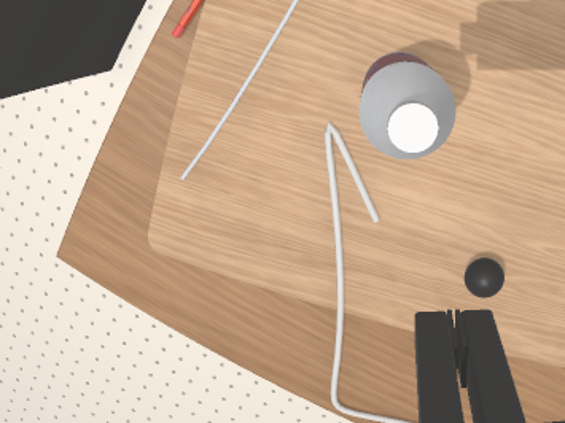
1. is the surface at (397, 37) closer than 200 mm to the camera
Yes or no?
no
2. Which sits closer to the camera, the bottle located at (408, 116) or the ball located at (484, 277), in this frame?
bottle
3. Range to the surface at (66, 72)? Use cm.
109.5
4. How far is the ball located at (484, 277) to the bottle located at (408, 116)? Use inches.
10.1
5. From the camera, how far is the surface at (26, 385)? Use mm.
1672
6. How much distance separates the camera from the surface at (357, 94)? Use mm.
541
